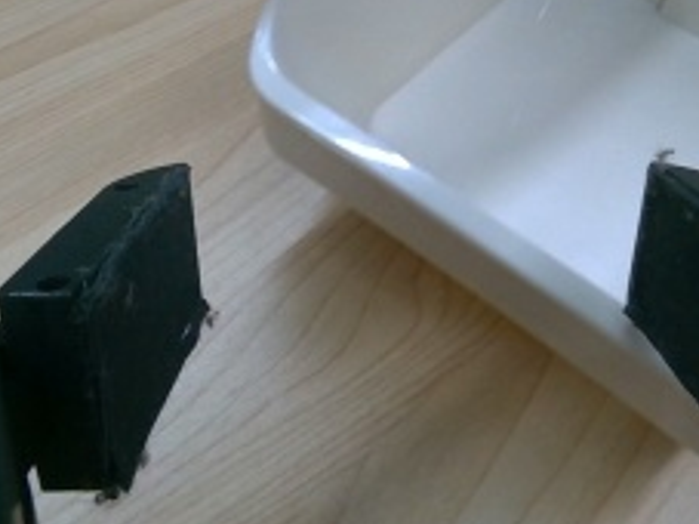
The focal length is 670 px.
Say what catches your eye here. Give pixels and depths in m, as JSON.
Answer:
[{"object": "empty white drawer", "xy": [583, 100], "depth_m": 0.201}]

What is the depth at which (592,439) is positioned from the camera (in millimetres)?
154

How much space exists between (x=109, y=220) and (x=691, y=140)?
176mm

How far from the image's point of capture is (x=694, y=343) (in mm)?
90

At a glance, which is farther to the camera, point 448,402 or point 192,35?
point 192,35

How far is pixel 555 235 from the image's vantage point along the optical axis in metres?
0.18

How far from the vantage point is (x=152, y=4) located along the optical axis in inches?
8.69

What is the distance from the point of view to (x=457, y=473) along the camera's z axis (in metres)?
0.15

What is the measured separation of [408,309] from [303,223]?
0.120 feet

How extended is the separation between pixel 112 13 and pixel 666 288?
0.19m

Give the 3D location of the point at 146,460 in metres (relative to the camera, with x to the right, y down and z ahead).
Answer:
(-0.043, 0.042, 0.145)

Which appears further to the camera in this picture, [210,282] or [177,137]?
[177,137]

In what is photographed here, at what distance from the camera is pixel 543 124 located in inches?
7.72

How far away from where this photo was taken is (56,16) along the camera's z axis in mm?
215

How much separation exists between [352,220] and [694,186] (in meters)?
0.10

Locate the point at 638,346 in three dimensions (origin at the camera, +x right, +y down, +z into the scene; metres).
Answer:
(0.046, 0.013, 0.105)

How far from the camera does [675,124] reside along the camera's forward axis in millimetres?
199
